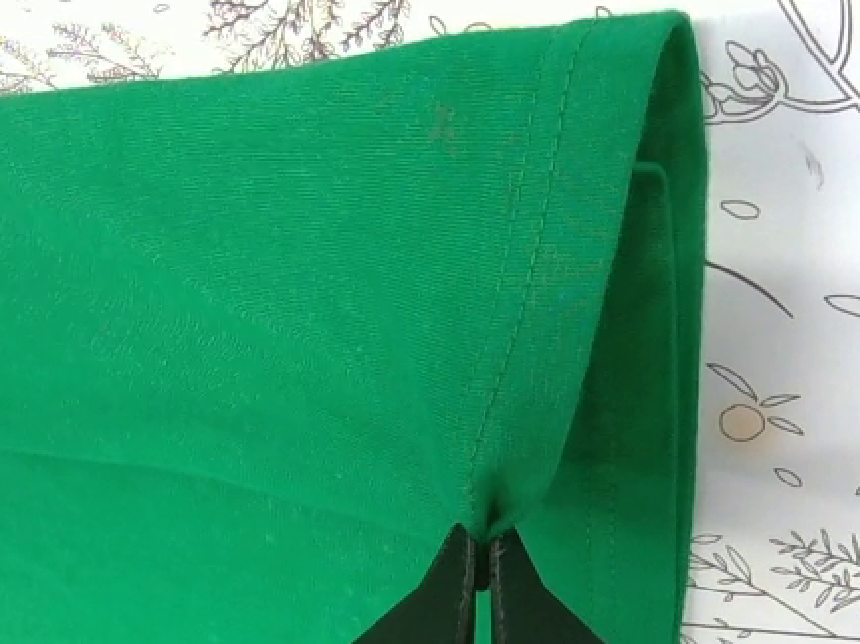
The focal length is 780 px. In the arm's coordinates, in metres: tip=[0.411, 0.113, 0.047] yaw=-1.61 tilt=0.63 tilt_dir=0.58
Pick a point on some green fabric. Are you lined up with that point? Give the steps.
Green fabric: pixel (207, 341)
Going straight down, the gripper lands at: (537, 482)
Offset right in the image ≈ -0.086 m
Offset up in the image ≈ 0.025 m
Image right, in the arm's axes = (cos(yaw), sin(yaw)) = (cos(-1.61), sin(-1.61)) = (-0.039, -0.999)
Image up, in the arm's axes = (-sin(yaw), cos(yaw)) = (0.999, -0.039)
Move = offset right × image right + offset up × image up = -0.086 × (-0.039, -0.999) + 0.025 × (0.999, -0.039) = (0.028, 0.085) m
Goal = tip + move = (0.411, 0.113) + (0.028, 0.085) = (0.439, 0.198) m
Distance to move = √(0.028² + 0.085²) = 0.089 m
Lined up (within 0.02 m)? 0.089 ≥ 0.02, so no
